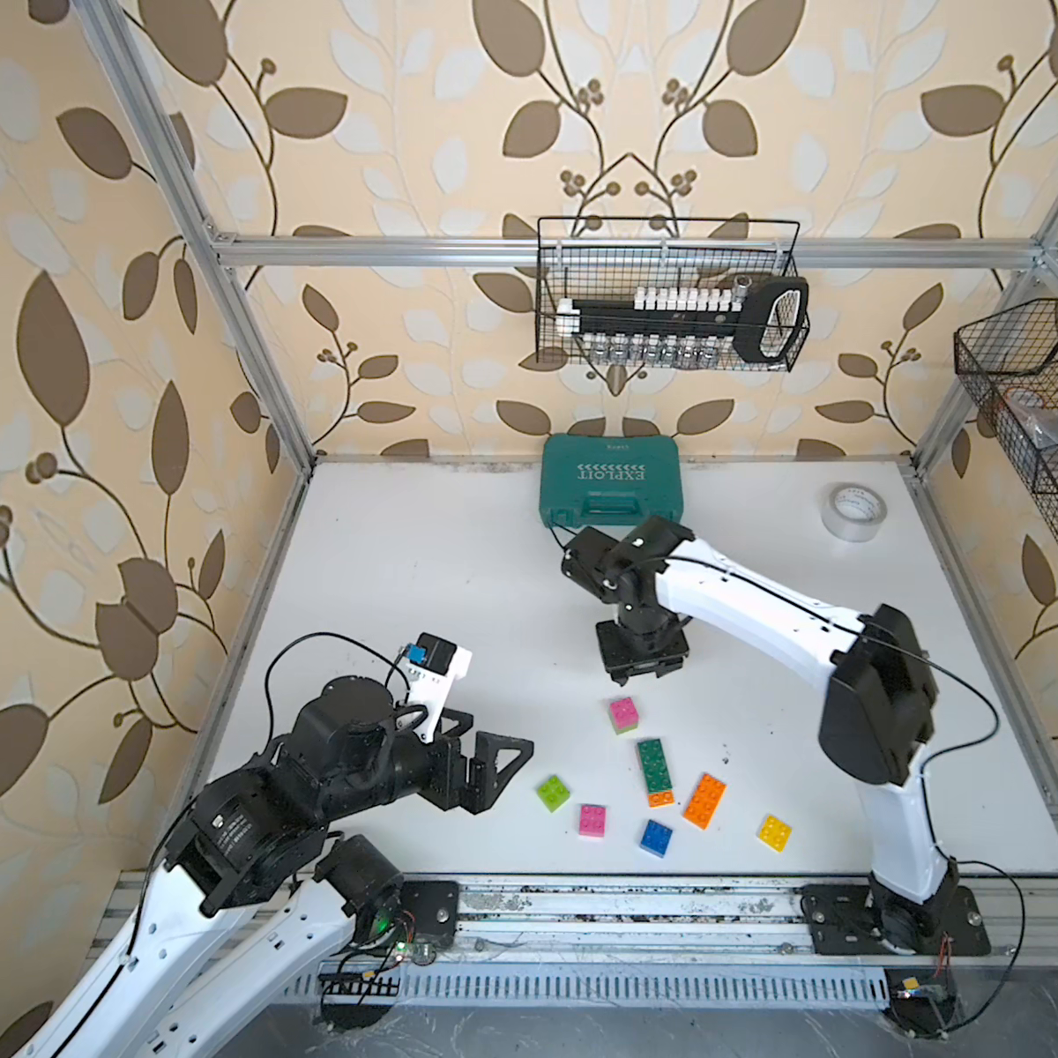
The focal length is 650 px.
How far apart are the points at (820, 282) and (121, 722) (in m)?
1.118
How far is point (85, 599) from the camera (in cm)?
72.9
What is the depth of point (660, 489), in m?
1.143
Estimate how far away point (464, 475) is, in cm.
121.8
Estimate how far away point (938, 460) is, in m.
1.230
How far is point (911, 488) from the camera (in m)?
1.207
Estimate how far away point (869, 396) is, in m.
1.147
